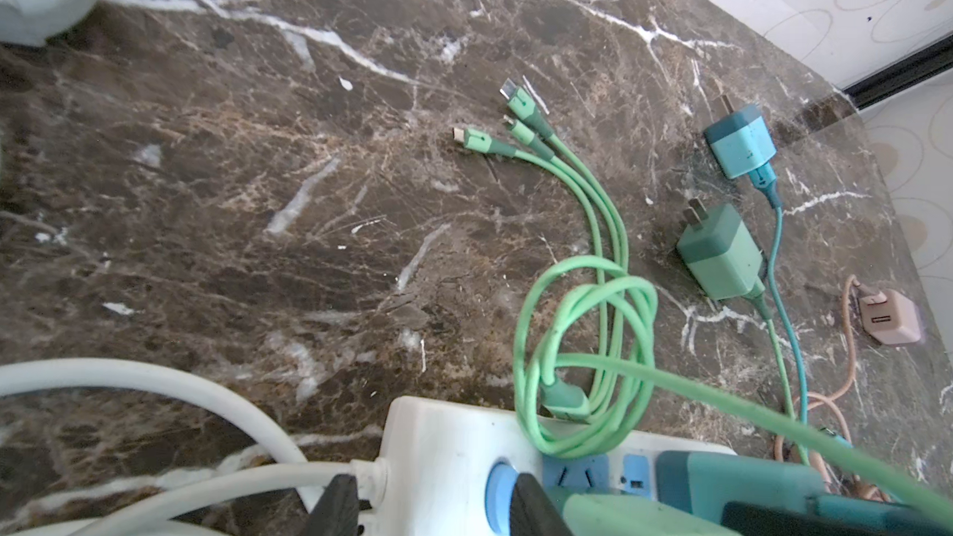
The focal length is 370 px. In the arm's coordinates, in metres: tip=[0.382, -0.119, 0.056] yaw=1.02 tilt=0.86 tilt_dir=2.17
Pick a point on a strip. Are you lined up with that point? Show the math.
Strip: pixel (440, 515)
Where the gripper would land if lowered straight down: (400, 485)
Error right in the image ≈ 0.012 m
Error up in the image ≈ -0.008 m
Image right, in the arm's axes = (cos(yaw), sin(yaw)) = (cos(1.02), sin(1.02)) = (0.523, 0.852)
Image up, in the arm's axes = (-sin(yaw), cos(yaw)) = (-0.852, 0.523)
Move = error right × image right + error up × image up = 0.012 × (0.523, 0.852) + (-0.008) × (-0.852, 0.523) = (0.013, 0.006) m
Goal = tip + move = (0.382, -0.119) + (0.013, 0.006) = (0.395, -0.113) m
Distance to move = √(0.013² + 0.006²) = 0.014 m
Lined up (within 0.02 m)? 0.014 < 0.02, so yes
